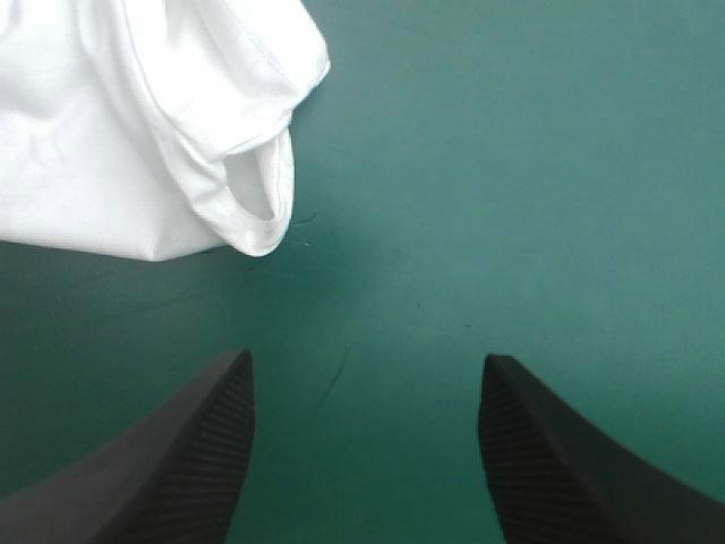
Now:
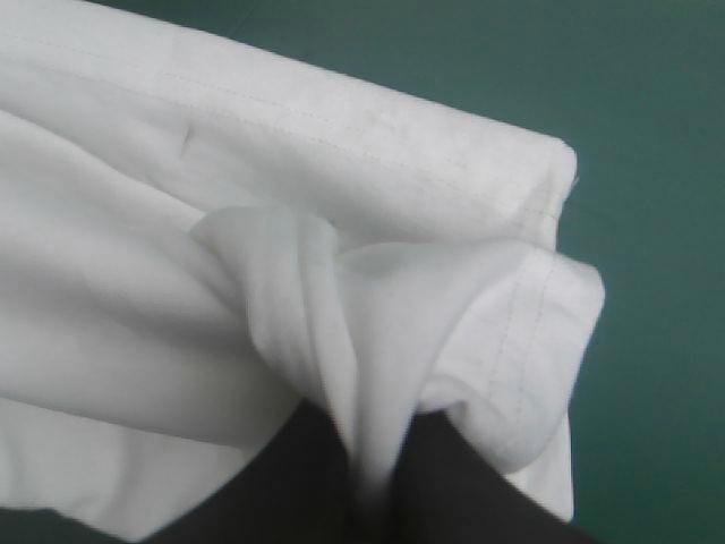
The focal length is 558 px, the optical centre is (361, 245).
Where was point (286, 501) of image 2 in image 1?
on the gripper
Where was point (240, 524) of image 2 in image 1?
on the gripper
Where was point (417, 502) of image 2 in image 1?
on the gripper
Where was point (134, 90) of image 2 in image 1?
out of view
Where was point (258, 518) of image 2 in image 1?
on the gripper
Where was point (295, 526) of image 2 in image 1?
on the gripper
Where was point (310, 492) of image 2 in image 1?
on the gripper
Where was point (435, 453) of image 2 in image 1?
on the gripper
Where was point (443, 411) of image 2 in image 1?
on the gripper
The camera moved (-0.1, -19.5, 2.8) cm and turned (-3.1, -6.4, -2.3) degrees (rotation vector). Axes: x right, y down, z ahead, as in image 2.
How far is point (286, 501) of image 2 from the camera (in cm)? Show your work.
Match in image 1: it moves with the camera, so can't triangulate
Depth: about 6.7 cm
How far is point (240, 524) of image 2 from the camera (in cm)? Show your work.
Match in image 1: it moves with the camera, so can't triangulate
Depth: about 6.2 cm
